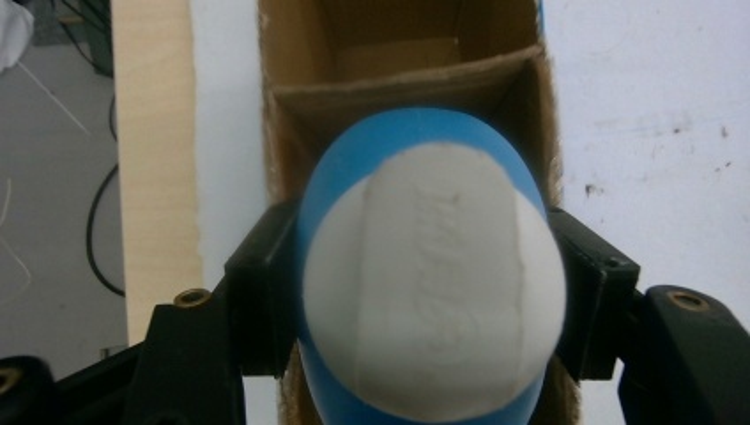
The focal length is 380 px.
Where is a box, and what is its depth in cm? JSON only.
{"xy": [363, 57], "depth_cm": 29.6}
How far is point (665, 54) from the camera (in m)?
0.28
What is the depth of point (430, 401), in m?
0.06
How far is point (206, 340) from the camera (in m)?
0.06
